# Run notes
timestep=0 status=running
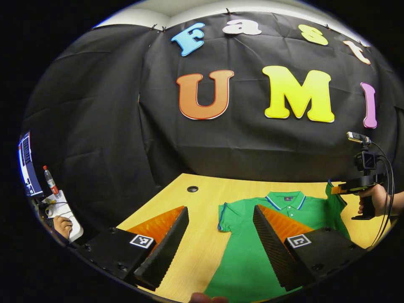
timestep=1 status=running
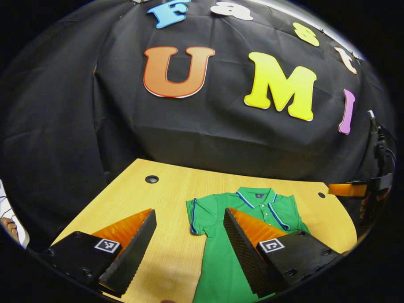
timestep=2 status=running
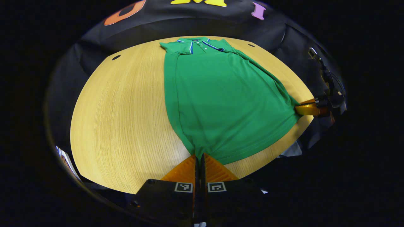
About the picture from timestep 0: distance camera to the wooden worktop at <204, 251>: 259 mm
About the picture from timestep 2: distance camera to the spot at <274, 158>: 150 mm
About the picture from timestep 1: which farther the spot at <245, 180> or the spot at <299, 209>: The spot at <245, 180>
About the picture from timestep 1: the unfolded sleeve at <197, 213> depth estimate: 378 mm
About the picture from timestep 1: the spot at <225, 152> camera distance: 604 mm
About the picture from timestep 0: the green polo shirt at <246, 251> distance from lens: 237 mm
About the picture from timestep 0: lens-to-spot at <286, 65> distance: 411 mm
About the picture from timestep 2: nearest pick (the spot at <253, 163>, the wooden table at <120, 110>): The spot at <253, 163>
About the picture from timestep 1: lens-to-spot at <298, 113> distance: 496 mm
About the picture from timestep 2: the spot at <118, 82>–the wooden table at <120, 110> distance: 125 mm
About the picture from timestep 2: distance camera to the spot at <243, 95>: 212 mm
